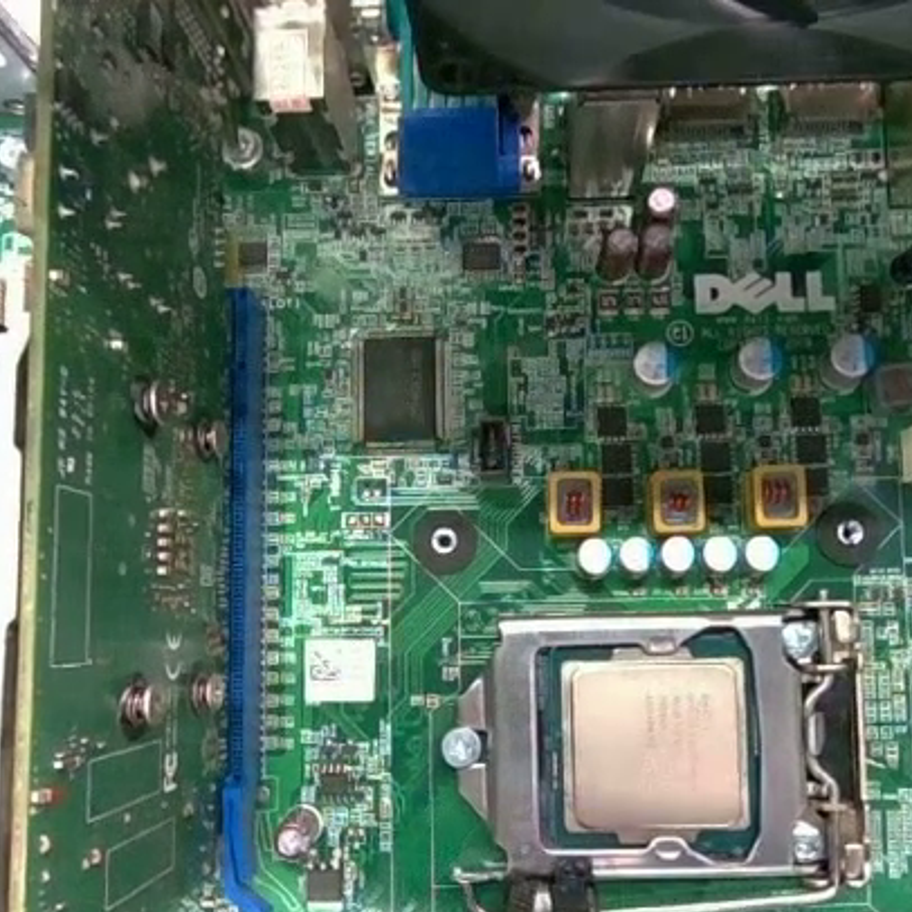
To bring the cpu to the middle of the view, should the image content be dragged right or left?
left

Hit the cpu from its left side, as seen in the image: would it move toward the picture's middle?
no

